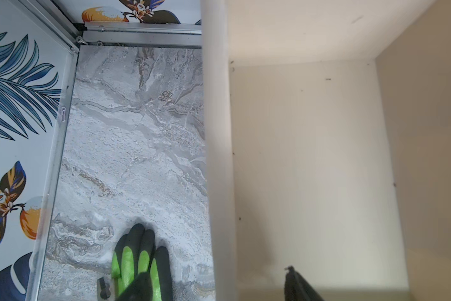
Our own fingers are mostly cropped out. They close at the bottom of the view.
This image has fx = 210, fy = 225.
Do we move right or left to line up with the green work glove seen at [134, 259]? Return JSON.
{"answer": "left"}
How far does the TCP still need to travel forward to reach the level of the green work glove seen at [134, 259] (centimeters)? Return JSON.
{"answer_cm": 16.0}
